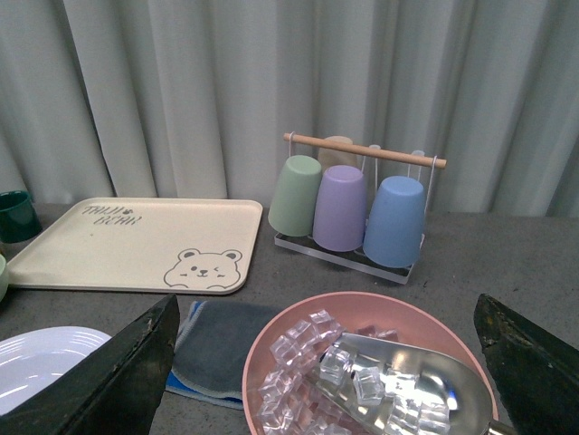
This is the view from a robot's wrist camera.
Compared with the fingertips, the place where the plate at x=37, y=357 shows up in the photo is lower.
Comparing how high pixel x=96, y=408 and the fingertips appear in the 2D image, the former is lower.
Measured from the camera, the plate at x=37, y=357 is 40 centimeters away.
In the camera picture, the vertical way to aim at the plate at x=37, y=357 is down.
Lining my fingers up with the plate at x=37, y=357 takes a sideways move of 29 centimeters to the left.
